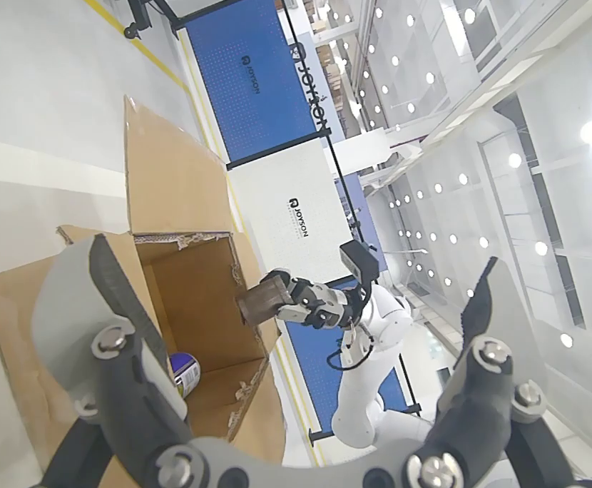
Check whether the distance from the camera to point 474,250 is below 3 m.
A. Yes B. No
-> B
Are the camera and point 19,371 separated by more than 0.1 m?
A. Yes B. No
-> A
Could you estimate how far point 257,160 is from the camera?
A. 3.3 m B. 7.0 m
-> A
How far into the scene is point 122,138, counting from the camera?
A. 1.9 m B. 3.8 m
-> A
